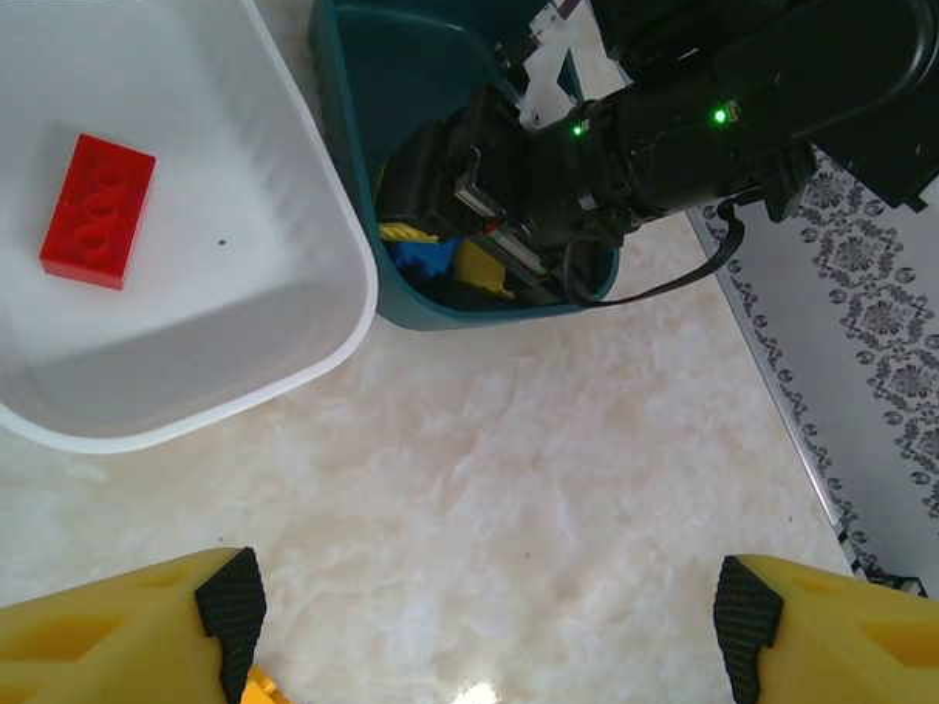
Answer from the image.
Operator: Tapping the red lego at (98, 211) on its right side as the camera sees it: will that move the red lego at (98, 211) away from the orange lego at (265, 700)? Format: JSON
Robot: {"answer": "yes"}
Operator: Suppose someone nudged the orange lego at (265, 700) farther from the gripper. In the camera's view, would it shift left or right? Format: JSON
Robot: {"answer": "left"}
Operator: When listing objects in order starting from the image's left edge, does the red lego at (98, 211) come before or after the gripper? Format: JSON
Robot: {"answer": "before"}
